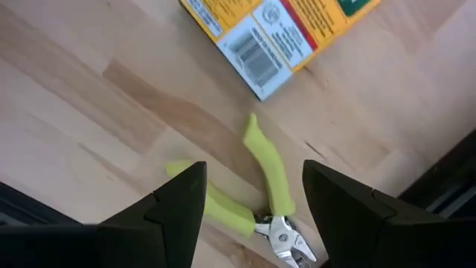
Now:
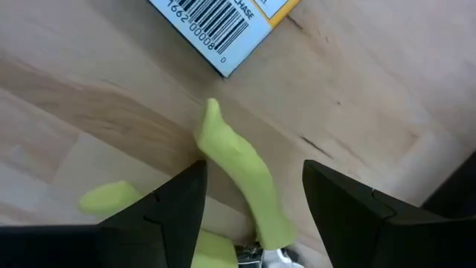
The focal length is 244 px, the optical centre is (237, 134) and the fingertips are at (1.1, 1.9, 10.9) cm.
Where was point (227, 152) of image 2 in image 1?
[259, 146]
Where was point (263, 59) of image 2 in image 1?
[286, 92]
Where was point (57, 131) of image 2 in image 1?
[154, 123]
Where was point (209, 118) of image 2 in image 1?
[250, 125]
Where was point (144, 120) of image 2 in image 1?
[208, 122]
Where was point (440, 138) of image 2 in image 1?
[406, 153]
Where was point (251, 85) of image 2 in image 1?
[277, 106]
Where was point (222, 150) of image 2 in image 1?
[256, 145]
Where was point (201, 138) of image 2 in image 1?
[245, 137]
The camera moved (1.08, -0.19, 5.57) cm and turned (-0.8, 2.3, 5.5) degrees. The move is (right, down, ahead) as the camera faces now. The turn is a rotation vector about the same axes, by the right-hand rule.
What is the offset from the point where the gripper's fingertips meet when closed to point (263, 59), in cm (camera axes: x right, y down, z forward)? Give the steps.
Match in image 1: (286, 92)
Lens distortion: small
Without the rotation = (286, 92) rotated by (0.8, -2.3, -5.5) degrees = (272, 85)
Parallax in y = 85 - 59 = 26 px
Pixels from centre = 85 - 134 = -49 px
Depth = (focal length * move down - pixels from centre * move ahead) / parallax = (244 * (-0.19) - (-49) * 5.57) / 26 = (-46.36 - (-272.93)) / 26 = 226.57 / 26 = 8.7 cm
Right of the camera = (x - centre x) * depth / focal length = (263 - 237) * 8.7 / 244 = 0.9 cm
Down from the camera = (y - centre y) * depth / focal length = (59 - 134) * 8.7 / 244 = -2.7 cm
From the fingertips = (right, down, depth) - fingertips = (0.9, -2.7, 8.7) - (1.1, 1.9, 10.9) = (-0.2, -4.6, -2.2) cm
Between the fingers? no
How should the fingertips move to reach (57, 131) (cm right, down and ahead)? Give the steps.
Match in image 1: (154, 123)
Lens distortion: small
Without the rotation = (154, 123) rotated by (0.8, -2.3, -5.5) degrees = (142, 128)
Parallax in x = 142 - 57 = 85 px
Pixels from centre = 142 - 237 = -95 px
Depth = (focal length * move right - pixels from centre * move ahead) / parallax = (244 * 1.08 - (-95) * 5.57) / 85 = (263.52 - (-529.15)) / 85 = 792.67 / 85 = 9.3 cm
Right of the camera = (x - centre x) * depth / focal length = (57 - 237) * 9.3 / 244 = -6.9 cm
Down from the camera = (y - centre y) * depth / focal length = (131 - 134) * 9.3 / 244 = -0.1 cm
From the fingertips = (right, down, depth) - fingertips = (-6.9, -0.1, 9.3) - (1.1, 1.9, 10.9) = (-8.0, -2.0, -1.6) cm
Between the fingers? no
